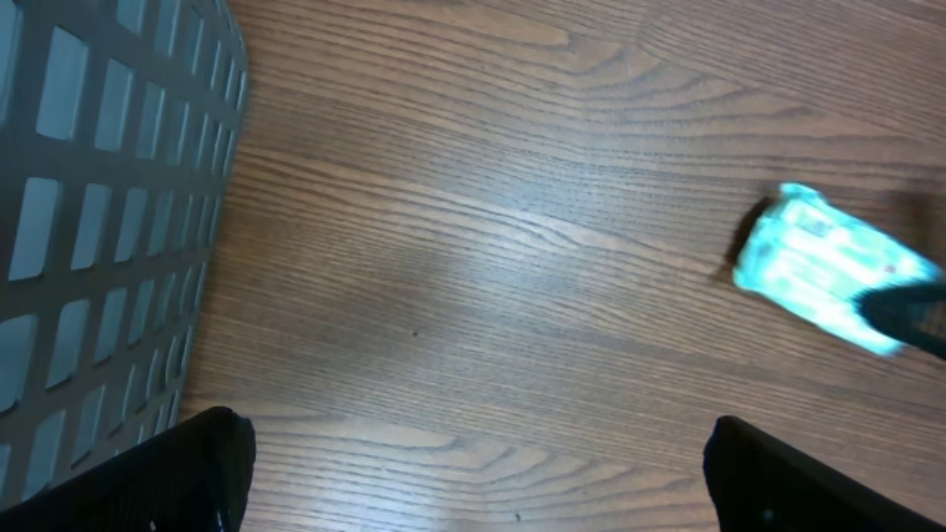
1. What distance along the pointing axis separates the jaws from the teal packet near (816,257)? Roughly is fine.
23 centimeters
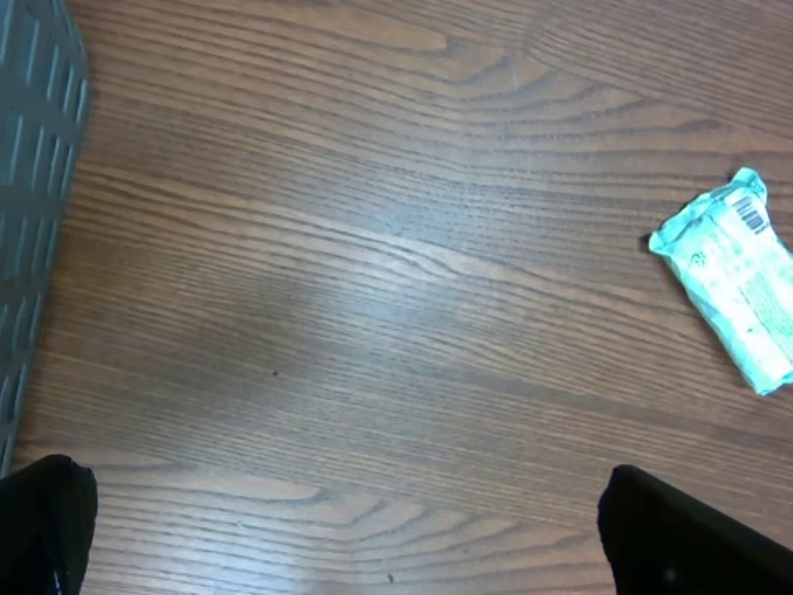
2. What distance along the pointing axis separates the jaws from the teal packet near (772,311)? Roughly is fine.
23 centimeters
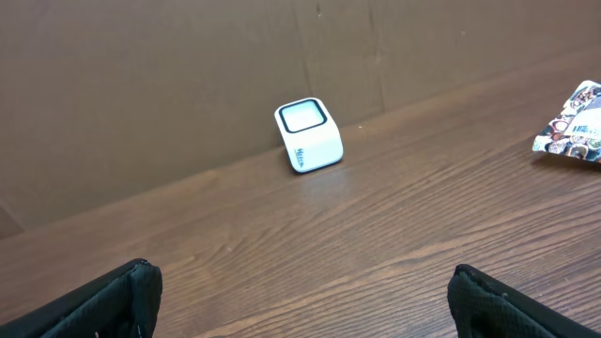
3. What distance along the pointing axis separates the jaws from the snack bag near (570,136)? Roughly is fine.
27 centimeters
